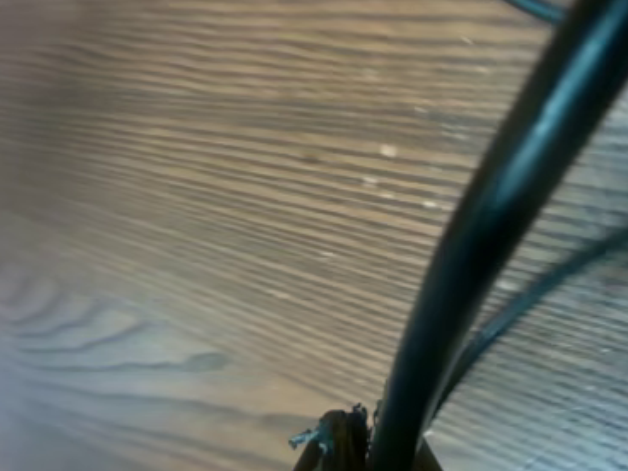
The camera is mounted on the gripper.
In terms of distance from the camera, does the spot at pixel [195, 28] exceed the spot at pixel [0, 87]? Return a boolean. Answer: False
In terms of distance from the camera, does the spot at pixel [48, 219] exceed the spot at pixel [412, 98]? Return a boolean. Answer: True
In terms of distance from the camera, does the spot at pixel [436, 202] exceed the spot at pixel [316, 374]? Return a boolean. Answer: False
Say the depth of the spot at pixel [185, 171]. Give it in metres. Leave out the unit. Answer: 0.212
